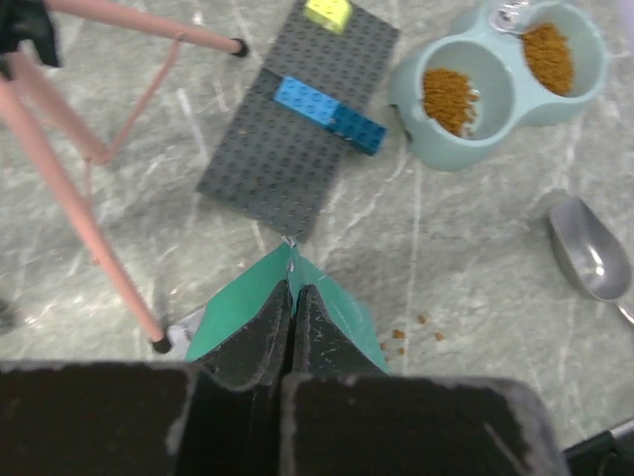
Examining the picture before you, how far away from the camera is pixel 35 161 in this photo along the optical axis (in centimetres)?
23.6

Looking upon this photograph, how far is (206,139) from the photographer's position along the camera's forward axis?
1.554ft

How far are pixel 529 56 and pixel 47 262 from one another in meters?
0.609

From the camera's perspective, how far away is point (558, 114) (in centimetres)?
55.2

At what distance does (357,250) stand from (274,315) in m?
0.394

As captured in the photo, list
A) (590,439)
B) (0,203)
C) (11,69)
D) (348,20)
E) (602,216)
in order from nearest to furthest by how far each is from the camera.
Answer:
(11,69) < (0,203) < (348,20) < (590,439) < (602,216)

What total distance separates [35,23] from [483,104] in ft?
1.626

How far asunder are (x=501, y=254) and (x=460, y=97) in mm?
205

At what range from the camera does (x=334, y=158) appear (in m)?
0.480

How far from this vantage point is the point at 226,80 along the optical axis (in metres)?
0.486

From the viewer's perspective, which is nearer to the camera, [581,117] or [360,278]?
[360,278]

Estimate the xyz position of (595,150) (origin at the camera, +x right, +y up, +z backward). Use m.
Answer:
(0.390, 0.122, -0.591)

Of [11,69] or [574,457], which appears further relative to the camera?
[574,457]

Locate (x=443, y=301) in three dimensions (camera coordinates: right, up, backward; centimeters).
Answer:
(15.2, -7.7, -51.5)

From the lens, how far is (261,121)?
1.538 feet

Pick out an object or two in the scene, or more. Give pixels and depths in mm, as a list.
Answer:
- table (474,248): 531 mm
- pale blue-grey double bowl (422,149): 511 mm

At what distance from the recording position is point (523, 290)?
541mm

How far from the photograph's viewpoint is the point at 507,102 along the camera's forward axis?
516 millimetres
